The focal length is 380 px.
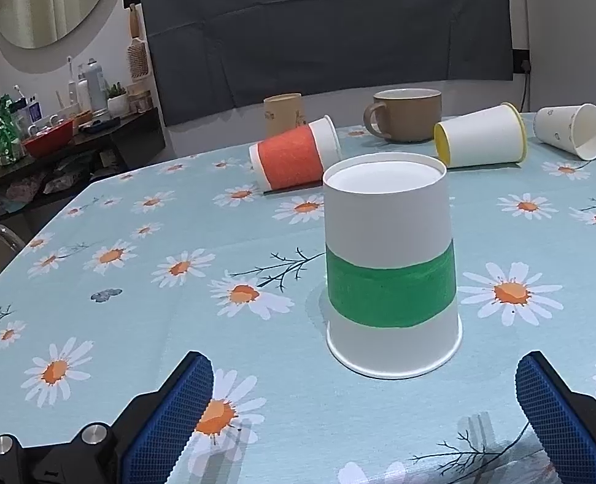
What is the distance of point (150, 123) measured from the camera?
1051 mm

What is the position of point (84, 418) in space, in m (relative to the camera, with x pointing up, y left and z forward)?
(-0.096, 0.125, 0.172)

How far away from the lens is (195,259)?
309 millimetres

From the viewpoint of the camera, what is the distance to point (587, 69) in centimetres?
74.5

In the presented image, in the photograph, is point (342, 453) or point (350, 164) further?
point (350, 164)

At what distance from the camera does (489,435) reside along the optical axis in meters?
0.13

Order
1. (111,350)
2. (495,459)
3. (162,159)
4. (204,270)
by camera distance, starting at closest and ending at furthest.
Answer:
(495,459) < (111,350) < (204,270) < (162,159)

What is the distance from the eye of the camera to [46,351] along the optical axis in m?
0.23

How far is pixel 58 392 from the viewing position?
0.629 ft

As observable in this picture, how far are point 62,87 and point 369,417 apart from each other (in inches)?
52.26

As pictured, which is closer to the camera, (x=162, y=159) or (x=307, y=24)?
(x=307, y=24)

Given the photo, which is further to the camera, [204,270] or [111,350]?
[204,270]

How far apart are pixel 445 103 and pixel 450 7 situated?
1.087ft

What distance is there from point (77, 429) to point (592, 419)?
227 mm

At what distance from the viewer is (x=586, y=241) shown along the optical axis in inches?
8.99

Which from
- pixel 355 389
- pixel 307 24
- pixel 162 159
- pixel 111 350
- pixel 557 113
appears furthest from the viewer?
pixel 162 159

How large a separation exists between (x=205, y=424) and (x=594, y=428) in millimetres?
160

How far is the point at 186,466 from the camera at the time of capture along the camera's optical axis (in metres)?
0.14

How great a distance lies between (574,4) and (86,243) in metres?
1.26

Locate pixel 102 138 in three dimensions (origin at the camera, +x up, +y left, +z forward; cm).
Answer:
(25.5, 49.8, 83.7)

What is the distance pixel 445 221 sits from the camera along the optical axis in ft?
0.48

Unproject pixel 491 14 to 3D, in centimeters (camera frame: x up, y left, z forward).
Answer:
(75.9, -59.7, 95.4)

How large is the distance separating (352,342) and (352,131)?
0.49 metres
